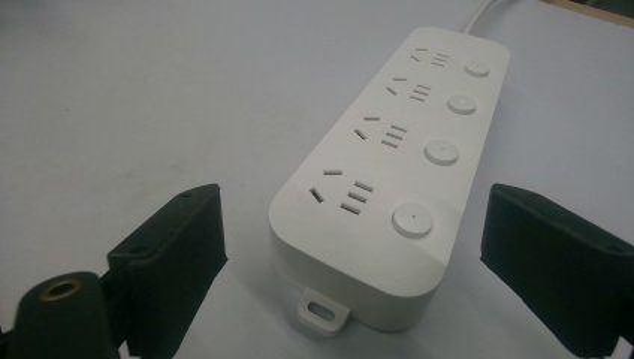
How wide does the hand have to open to take the power strip?
1. 1.5 inches 2. 0.8 inches 3. 2.6 inches 4. 0.5 inches
3. 2.6 inches
